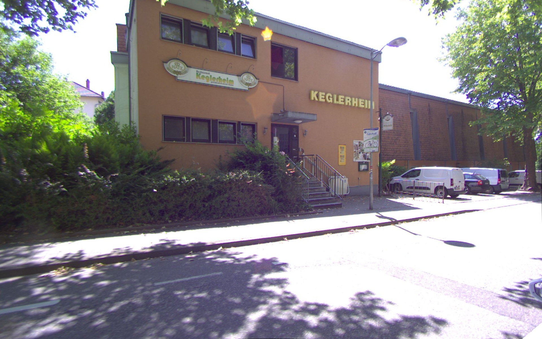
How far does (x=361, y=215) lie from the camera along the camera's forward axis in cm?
874

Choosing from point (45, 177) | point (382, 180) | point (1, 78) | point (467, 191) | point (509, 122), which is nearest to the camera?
point (45, 177)

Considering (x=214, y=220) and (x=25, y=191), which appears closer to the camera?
(x=25, y=191)

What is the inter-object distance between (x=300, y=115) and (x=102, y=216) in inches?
305

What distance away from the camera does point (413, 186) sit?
58.5 ft

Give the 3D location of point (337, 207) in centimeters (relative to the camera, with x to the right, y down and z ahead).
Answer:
(238, 128, 1030)

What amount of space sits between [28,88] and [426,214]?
18.5 meters

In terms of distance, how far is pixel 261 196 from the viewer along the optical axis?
8294mm

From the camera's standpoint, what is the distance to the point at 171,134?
1006 cm

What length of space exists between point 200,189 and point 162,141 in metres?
3.45

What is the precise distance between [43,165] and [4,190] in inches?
29.6

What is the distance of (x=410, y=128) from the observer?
23073mm

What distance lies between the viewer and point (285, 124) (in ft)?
41.0

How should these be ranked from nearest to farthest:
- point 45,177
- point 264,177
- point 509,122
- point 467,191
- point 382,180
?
1. point 45,177
2. point 264,177
3. point 382,180
4. point 467,191
5. point 509,122

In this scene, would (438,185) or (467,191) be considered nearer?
(438,185)

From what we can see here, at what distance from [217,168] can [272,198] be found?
2136 millimetres

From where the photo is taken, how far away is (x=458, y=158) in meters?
25.8

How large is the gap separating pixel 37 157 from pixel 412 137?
23835 millimetres

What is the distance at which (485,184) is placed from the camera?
19.2 metres

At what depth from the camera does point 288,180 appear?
9.02 m

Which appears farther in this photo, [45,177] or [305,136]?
[305,136]

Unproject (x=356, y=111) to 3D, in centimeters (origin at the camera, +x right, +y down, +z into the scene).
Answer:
(448, -309, 1487)

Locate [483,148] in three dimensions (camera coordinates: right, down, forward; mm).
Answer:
(21900, -2276, 28893)
